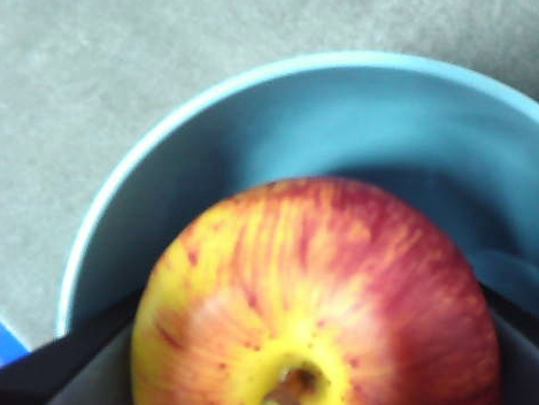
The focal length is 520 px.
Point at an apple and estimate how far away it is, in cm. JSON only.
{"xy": [312, 302], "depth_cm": 8.4}
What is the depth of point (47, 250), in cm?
17.2
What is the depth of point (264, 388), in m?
0.085
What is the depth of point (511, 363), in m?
0.103
